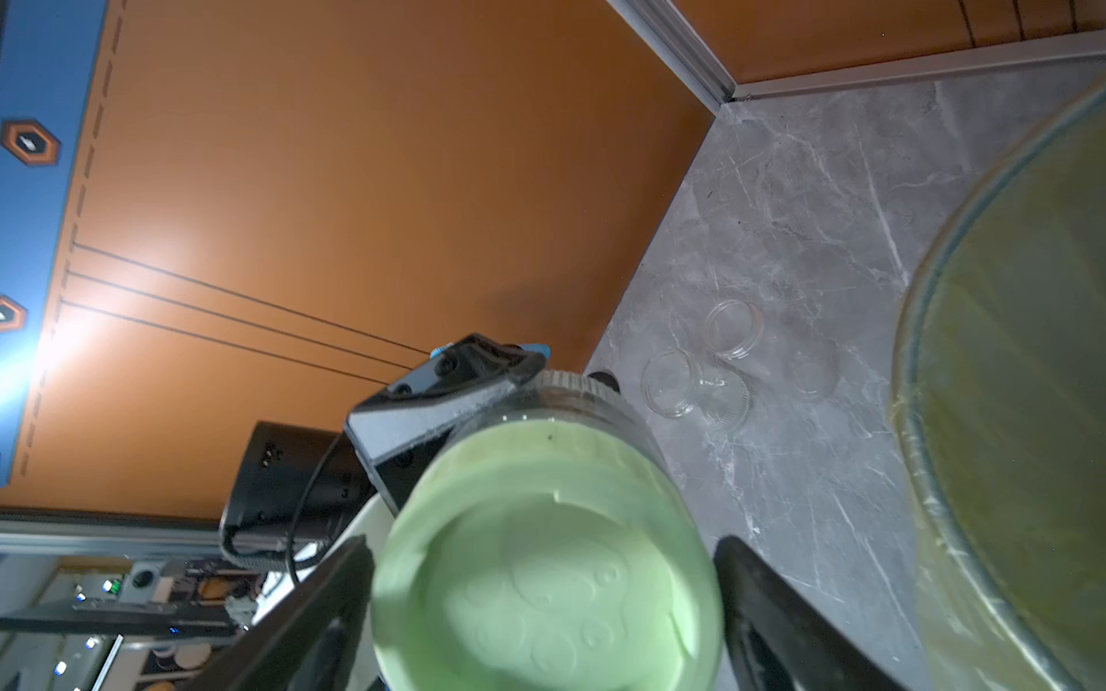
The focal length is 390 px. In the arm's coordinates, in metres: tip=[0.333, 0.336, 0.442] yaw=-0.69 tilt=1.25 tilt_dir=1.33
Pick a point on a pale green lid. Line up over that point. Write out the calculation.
Pale green lid: pixel (543, 581)
Where the gripper would land: (543, 558)
Error right in the picture ≈ 0.005 m
Error up in the picture ≈ -0.005 m
Picture right, in the arm's axes = (cos(yaw), sin(yaw)) = (cos(-0.69), sin(-0.69)) = (0.771, -0.637)
Picture up, in the arm's axes = (-sin(yaw), cos(yaw)) = (0.637, 0.771)
Move = error right * picture right + error up * picture up = 0.005 * (0.771, -0.637) + (-0.005) * (0.637, 0.771) = (0.001, -0.007) m
Goal = tip + move = (0.333, 0.336) + (0.001, -0.007) = (0.334, 0.329) m
Distance to move = sqrt(0.001^2 + (-0.007)^2) = 0.007 m
Lined up before the move (within 0.02 m)? 0.007 < 0.02, so yes
